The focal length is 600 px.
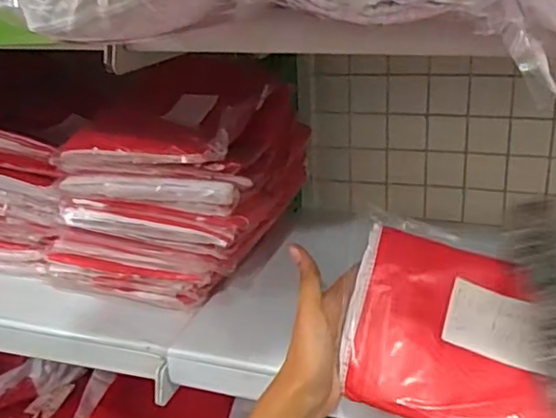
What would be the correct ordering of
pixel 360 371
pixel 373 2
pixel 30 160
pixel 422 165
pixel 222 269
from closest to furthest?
pixel 373 2 < pixel 360 371 < pixel 222 269 < pixel 30 160 < pixel 422 165

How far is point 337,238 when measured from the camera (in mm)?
708

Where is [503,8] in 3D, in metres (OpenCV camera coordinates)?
(0.113, -0.100, 0.291)

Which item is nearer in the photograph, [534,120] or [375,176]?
[534,120]

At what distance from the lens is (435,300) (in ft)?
1.61

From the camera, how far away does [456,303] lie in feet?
1.60

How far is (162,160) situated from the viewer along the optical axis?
1.800 feet

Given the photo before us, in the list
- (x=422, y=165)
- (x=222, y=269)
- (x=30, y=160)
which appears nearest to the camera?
(x=222, y=269)

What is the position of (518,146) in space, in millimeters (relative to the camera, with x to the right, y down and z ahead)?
(298, -79, 739)

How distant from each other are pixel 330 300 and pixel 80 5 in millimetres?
294

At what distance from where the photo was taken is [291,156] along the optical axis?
0.69 meters

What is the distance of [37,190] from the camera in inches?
24.22

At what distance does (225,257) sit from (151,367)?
114mm

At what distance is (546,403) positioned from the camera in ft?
1.46

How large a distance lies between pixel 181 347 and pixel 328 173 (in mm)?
358

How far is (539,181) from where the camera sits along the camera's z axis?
2.439 ft

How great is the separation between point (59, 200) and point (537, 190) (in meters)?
0.56

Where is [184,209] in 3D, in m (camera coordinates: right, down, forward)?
(-0.087, -0.001, 0.565)

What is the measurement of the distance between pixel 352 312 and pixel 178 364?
0.17m

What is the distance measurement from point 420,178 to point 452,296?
327 mm

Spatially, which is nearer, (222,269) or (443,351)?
(443,351)

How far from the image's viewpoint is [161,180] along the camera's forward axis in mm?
561

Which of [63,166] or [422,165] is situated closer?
[63,166]
